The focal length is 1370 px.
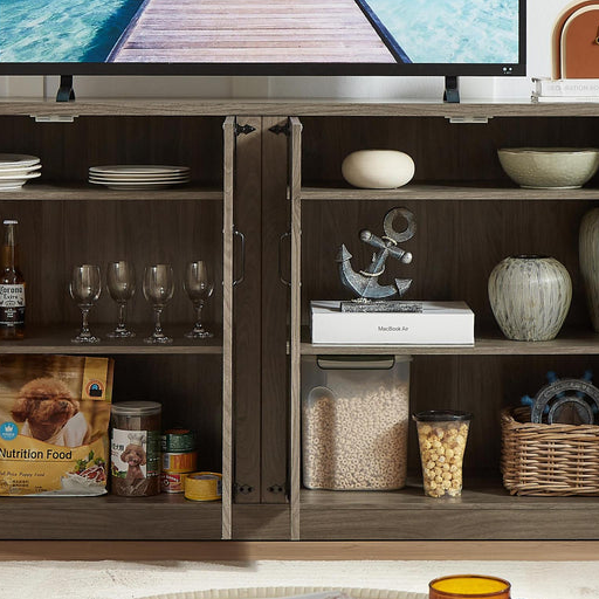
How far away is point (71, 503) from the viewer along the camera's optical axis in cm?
332

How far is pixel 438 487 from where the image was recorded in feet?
11.1

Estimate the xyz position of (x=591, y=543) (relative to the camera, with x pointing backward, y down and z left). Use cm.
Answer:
(-337, 59, -71)

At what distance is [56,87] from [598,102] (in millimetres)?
1398

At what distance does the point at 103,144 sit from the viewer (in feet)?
11.7

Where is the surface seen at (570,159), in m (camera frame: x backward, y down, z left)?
(-3.29, -0.33, -0.65)

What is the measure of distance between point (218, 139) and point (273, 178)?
0.41 metres

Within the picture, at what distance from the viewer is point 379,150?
11.5 ft

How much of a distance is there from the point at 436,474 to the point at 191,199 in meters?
0.90

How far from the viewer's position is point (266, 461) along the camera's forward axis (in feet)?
10.9

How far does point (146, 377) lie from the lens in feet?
12.0

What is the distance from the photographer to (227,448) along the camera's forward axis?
315 cm

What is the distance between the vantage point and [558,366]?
3.70 metres

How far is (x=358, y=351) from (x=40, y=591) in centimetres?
93

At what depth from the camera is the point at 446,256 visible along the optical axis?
3639 millimetres

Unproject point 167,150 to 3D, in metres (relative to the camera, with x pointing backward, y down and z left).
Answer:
(-3.57, -0.39, 0.34)

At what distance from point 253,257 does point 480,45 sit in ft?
2.57

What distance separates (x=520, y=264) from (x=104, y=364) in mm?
1043
